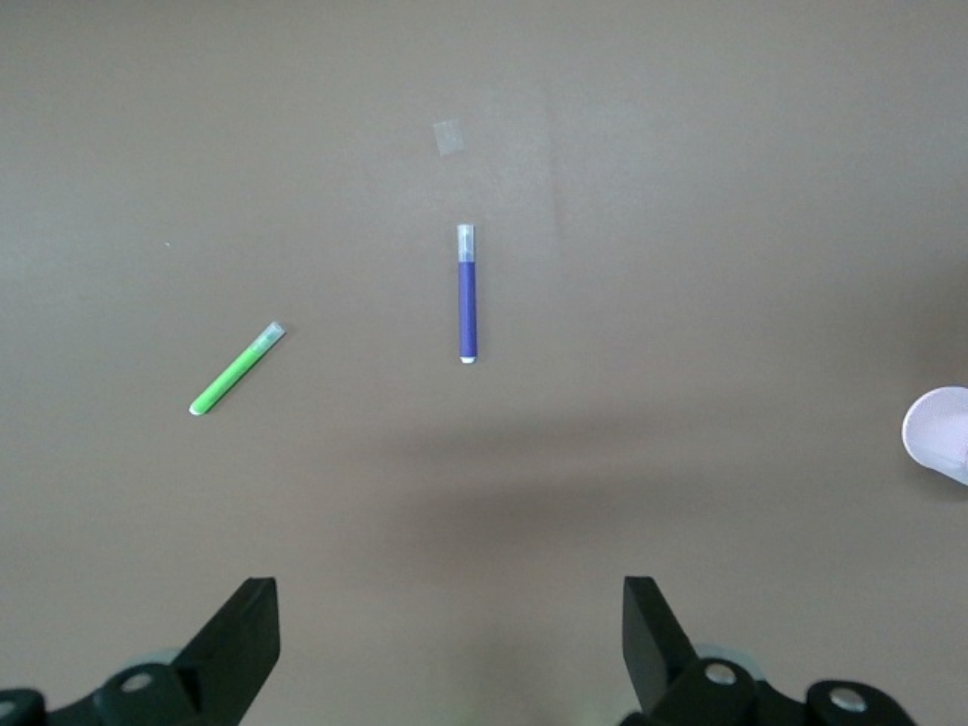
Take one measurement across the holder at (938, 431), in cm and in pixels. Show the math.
Real size ≈ 7.6 cm
Edge pixels: (934, 389), (934, 471)
Size in the image = 471 - 389 = 82 px
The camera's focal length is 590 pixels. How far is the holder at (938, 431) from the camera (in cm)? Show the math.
Distance = focal length * real size / size in the image = 590 * 7.6 / 82 = 54.7 cm
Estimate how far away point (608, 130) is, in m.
0.535
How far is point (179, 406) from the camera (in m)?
0.611
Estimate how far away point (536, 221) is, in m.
0.553
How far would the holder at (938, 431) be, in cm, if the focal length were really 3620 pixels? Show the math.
Distance = focal length * real size / size in the image = 3620 * 7.6 / 82 = 335.5 cm
